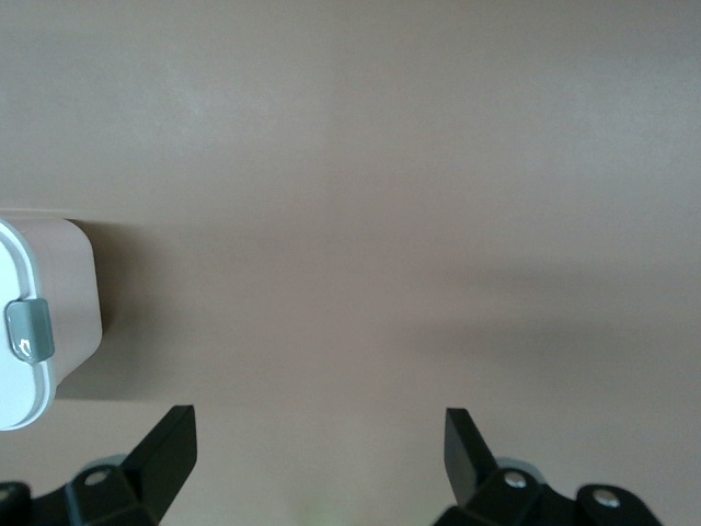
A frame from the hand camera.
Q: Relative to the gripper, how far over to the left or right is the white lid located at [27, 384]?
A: left: 321mm
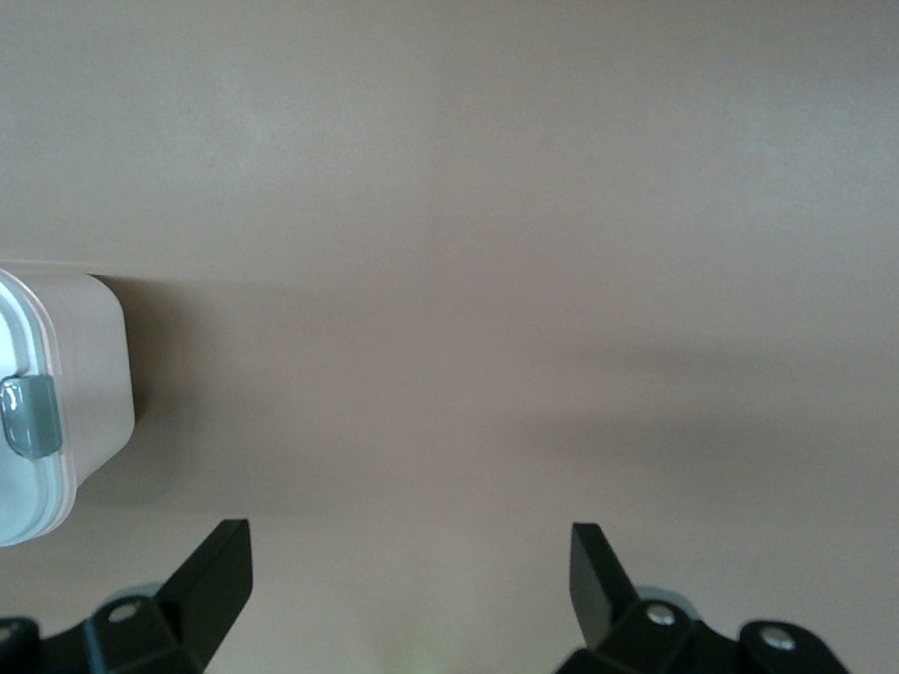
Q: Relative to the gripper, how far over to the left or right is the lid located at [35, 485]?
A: left: 318mm
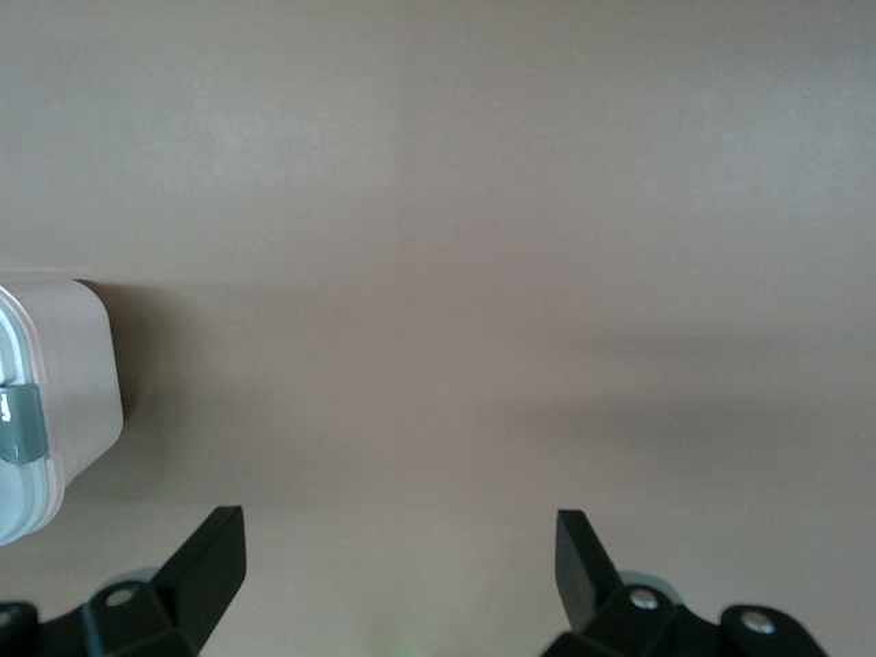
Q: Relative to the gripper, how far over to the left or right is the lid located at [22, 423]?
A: left: 320mm
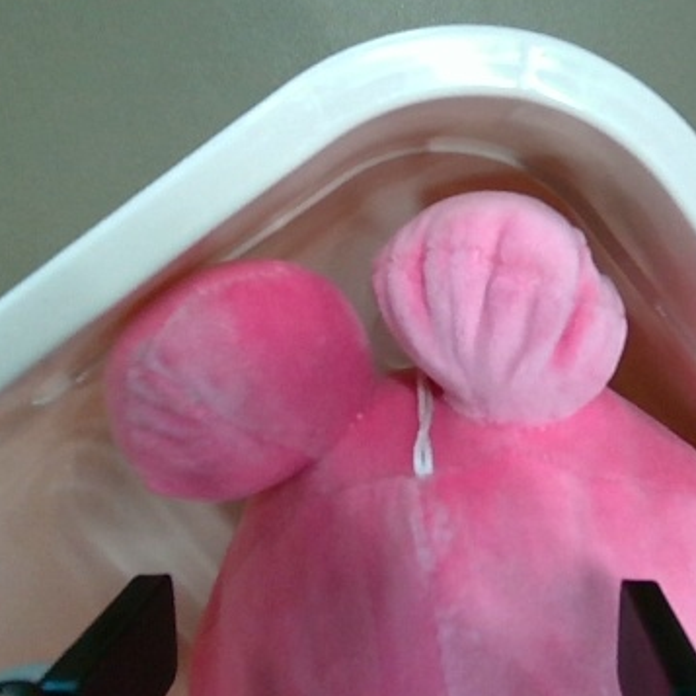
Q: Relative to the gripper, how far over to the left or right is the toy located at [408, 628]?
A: right: 1mm
